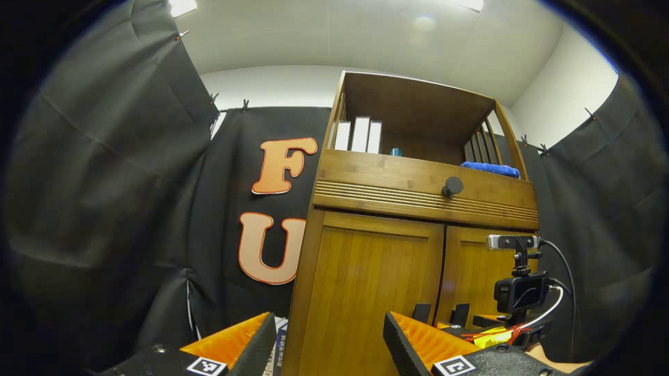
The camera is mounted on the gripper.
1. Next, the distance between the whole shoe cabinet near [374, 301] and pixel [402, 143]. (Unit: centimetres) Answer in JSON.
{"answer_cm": 77.0}
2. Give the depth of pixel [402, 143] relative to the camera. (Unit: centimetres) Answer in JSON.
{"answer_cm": 92.9}
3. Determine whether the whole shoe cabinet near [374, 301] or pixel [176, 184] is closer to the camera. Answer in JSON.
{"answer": "whole shoe cabinet near [374, 301]"}
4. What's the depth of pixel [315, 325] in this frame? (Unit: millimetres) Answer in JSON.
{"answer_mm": 343}
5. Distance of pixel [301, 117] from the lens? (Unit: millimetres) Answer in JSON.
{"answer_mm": 1093}
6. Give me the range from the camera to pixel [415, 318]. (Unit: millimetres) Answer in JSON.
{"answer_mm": 307}
